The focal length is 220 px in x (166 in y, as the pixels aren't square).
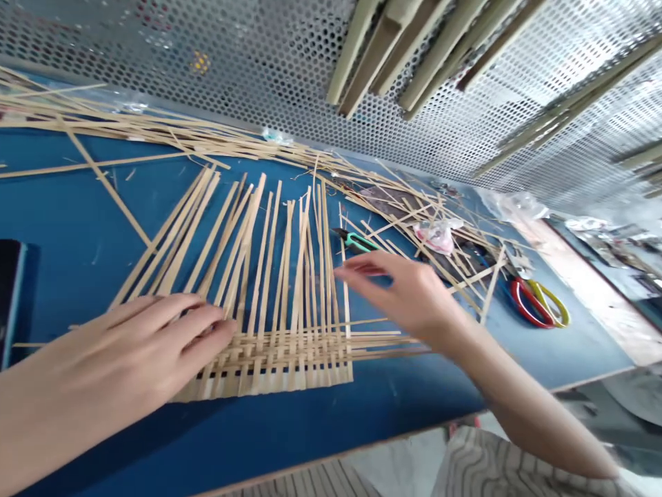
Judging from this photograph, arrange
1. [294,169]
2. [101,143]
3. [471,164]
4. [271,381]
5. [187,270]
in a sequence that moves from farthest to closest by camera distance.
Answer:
[471,164] → [294,169] → [101,143] → [187,270] → [271,381]

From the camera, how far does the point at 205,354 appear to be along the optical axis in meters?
0.131

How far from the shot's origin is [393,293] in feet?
0.575

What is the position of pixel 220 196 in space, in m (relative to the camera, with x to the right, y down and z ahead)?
(-0.148, -0.093, 0.286)

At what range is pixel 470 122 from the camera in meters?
0.463

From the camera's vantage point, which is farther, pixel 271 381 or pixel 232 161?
pixel 232 161

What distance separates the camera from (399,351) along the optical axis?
240 millimetres

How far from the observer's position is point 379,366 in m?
0.224

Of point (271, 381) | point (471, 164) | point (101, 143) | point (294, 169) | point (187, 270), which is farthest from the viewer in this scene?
point (471, 164)

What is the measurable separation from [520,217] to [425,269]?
0.716m

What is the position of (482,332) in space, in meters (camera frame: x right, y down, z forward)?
(0.117, 0.087, 0.172)

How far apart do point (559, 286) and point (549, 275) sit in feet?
0.112

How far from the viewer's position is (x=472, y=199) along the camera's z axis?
629 mm

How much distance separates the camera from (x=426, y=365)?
0.796 feet

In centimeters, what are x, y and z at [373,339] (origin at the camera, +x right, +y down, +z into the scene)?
(4.6, 13.0, 23.6)

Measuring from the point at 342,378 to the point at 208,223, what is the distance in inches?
10.18

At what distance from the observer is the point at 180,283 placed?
0.651ft

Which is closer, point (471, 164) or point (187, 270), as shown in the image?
point (187, 270)

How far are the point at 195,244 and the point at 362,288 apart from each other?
0.183m

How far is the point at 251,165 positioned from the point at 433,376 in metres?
0.451

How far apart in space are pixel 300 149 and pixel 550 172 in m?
0.766

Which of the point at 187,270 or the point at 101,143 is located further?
the point at 101,143

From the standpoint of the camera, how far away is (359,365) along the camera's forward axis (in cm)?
21.6
